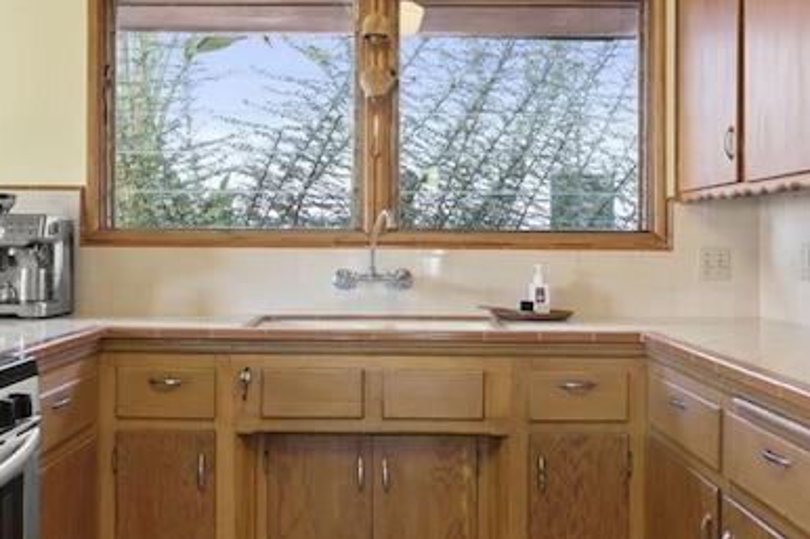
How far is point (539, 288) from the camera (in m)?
2.570
